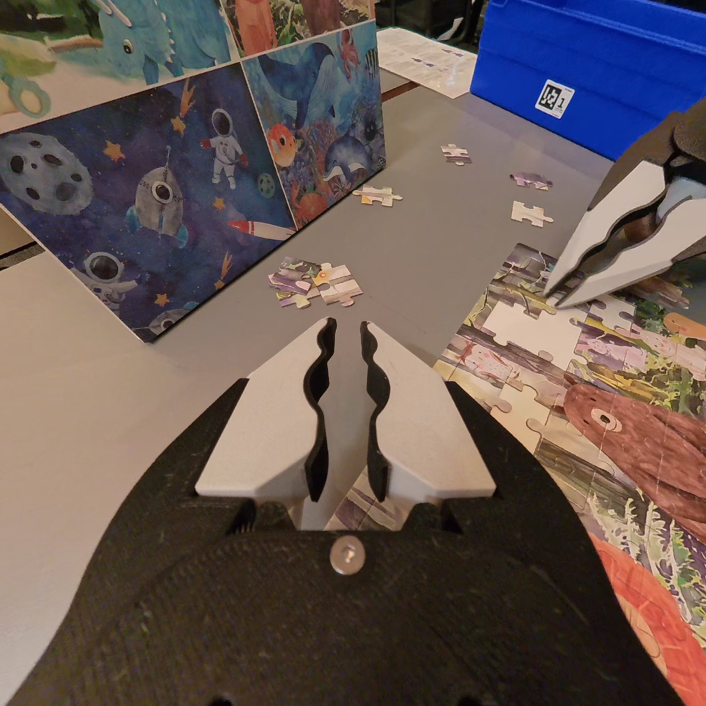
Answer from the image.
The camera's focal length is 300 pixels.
From the lens, the blue bin at <592, 57> is about 342 mm away.
A straight line from the blue bin at <592, 57> to the partly built jigsaw puzzle at <630, 439> would be 438 mm long.
Comparing the surface at <198, 267> and the surface at <526, 245>, the smaller distance from the camera belongs to the surface at <198, 267>.
From where the picture was taken, the picture-covered puzzle box at <191, 172> is about 181 mm away.
The camera sees the partly built jigsaw puzzle at <630, 439> at a depth of 183 mm.
Of the surface at <614, 359> and the surface at <109, 417>, the lower depth value goes to the surface at <109, 417>.
The camera is separated from the surface at <269, 96> by 203 mm.
The range from the camera to the surface at <98, 632> is 45 mm.
